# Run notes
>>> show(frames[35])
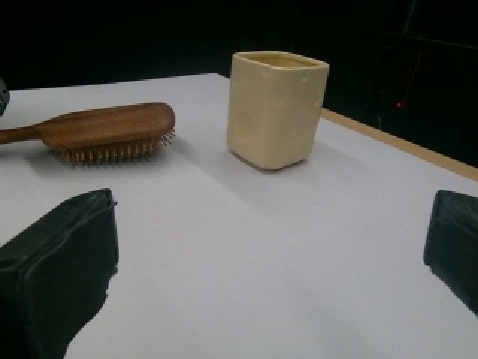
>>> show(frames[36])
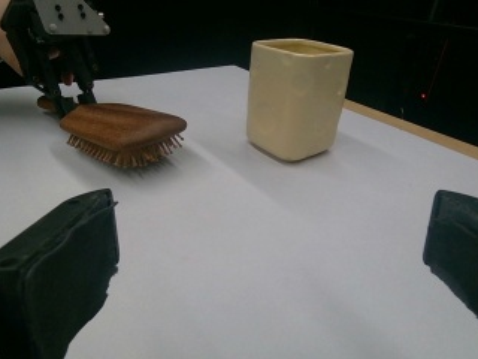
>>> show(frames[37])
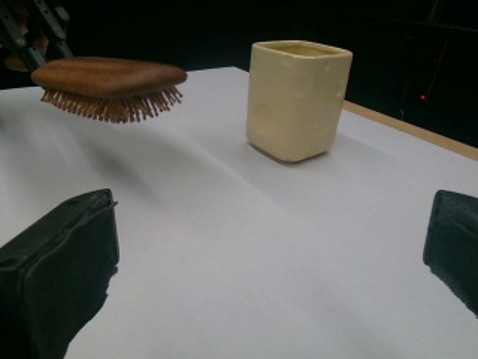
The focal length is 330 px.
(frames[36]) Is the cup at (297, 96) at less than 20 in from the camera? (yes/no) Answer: yes
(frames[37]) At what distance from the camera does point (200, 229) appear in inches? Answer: 9.8 in
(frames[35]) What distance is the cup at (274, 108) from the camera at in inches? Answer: 12.3 in
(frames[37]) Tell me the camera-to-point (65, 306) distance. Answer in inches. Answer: 2.6 in
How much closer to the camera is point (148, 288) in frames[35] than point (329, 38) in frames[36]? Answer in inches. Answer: 52.2 in
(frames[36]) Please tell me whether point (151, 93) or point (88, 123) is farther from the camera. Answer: point (151, 93)
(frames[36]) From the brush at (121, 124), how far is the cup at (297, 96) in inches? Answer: 6.4 in
